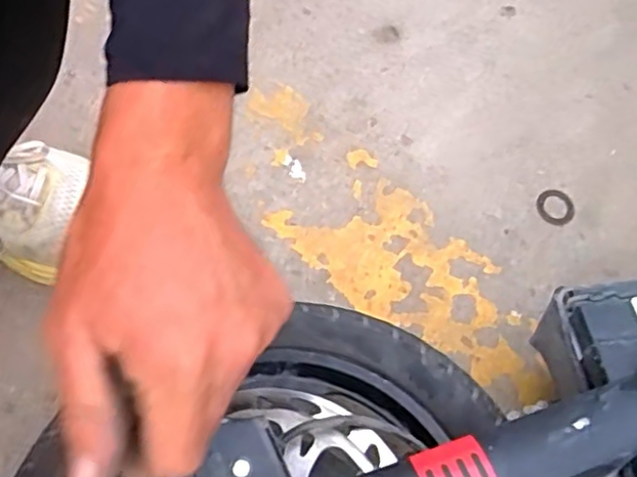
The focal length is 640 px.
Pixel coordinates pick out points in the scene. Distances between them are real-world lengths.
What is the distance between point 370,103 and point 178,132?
405 millimetres

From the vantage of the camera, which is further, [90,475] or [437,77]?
[437,77]

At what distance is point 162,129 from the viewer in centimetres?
25.0

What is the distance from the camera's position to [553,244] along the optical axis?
0.596 metres

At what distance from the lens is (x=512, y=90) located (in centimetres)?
66.3

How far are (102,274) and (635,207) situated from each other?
1.789 ft

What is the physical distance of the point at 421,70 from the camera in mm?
657

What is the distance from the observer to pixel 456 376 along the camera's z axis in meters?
0.429

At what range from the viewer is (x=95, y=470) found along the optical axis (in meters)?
0.226

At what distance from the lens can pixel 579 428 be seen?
35.4cm

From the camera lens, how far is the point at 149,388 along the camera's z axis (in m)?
0.226

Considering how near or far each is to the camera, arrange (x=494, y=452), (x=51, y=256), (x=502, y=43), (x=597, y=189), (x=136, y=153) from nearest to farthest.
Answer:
(x=136, y=153) → (x=494, y=452) → (x=51, y=256) → (x=597, y=189) → (x=502, y=43)

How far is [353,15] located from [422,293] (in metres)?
0.311

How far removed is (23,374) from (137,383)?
0.338m

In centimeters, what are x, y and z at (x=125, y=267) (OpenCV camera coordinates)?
(-7.1, 1.1, 23.4)

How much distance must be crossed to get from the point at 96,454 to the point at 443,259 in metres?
0.407

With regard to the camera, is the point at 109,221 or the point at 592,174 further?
the point at 592,174

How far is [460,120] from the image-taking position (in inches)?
25.17

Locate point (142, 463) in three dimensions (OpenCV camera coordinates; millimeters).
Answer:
(-66, 85, 240)

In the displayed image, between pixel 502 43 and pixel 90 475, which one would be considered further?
pixel 502 43

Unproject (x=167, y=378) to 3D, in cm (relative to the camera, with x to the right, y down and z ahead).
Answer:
(-5.3, 4.9, 22.5)

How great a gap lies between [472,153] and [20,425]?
46.5 centimetres

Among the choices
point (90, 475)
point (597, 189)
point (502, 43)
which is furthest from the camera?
point (502, 43)
